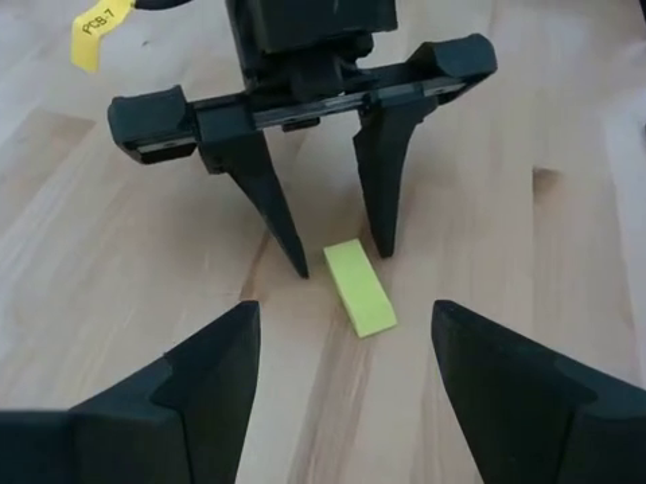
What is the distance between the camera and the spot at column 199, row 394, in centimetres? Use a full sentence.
The camera is separated from the spot at column 199, row 394 by 6 cm.
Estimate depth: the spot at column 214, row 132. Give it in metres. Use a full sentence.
The camera is separated from the spot at column 214, row 132 by 0.19 m.
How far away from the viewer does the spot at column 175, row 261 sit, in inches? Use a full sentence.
The estimated depth of the spot at column 175, row 261 from the camera is 9 in.
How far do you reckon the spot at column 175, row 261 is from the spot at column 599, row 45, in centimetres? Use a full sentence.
The segment joining the spot at column 175, row 261 and the spot at column 599, row 45 has a length of 36 cm.
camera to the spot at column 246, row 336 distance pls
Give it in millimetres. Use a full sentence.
The distance between the lens and the spot at column 246, row 336 is 90 mm.
